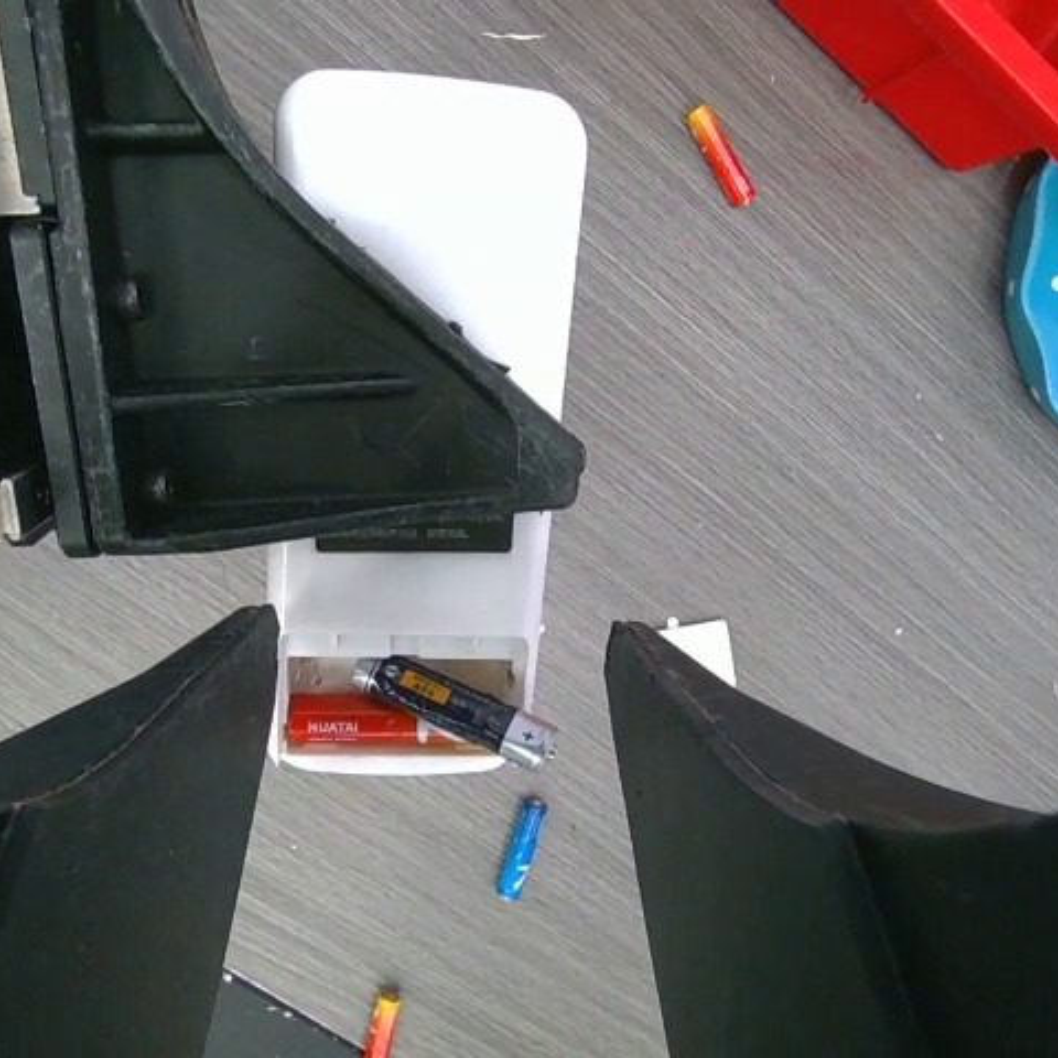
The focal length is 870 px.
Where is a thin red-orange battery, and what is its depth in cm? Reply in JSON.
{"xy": [704, 126], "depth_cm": 34.7}
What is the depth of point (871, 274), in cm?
37.7
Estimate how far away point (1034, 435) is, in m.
0.401
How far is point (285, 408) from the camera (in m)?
0.140
